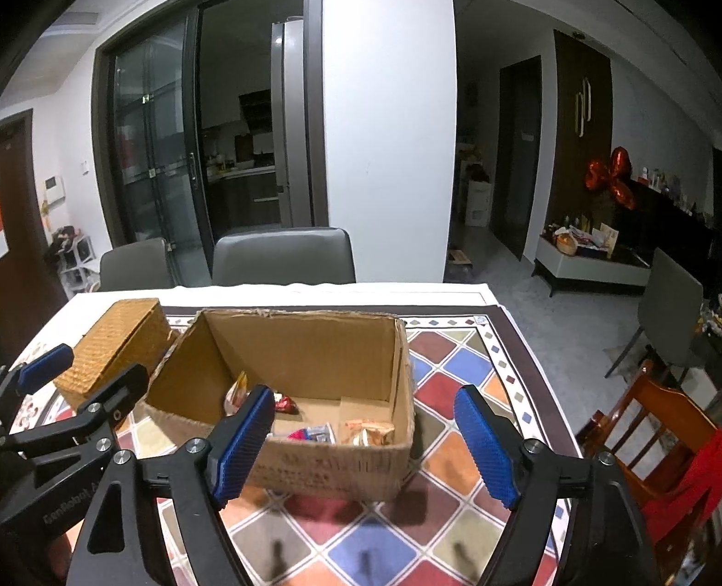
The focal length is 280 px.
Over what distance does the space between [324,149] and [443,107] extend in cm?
57.4

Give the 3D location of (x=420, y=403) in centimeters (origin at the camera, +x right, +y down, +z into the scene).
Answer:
(8.2, 15.0, 36.1)

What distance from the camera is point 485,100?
270.9cm

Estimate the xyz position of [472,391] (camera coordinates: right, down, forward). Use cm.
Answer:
(4.7, 4.2, 10.9)

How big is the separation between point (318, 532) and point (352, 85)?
1398mm

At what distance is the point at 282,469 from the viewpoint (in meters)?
0.195

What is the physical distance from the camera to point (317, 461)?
0.177 m

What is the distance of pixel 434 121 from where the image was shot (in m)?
1.069

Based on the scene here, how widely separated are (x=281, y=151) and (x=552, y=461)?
5.393 ft

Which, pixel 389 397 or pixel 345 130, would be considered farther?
pixel 345 130

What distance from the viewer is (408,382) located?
210 millimetres

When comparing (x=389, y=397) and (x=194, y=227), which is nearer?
(x=389, y=397)

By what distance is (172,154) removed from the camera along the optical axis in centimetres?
123.3

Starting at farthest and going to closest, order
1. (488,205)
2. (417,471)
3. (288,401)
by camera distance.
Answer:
(488,205) > (288,401) > (417,471)

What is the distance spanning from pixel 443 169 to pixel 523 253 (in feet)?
5.710

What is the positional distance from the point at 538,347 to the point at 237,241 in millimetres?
1661

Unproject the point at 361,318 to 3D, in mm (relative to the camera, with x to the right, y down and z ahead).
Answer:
(0, 25, 284)

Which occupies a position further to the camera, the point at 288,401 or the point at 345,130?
the point at 345,130

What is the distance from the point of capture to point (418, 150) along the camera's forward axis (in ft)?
3.770

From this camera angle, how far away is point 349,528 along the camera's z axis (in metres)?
0.217

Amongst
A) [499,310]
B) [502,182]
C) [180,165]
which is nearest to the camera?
[499,310]

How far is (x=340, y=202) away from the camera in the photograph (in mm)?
1290

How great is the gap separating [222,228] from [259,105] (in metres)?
1.633
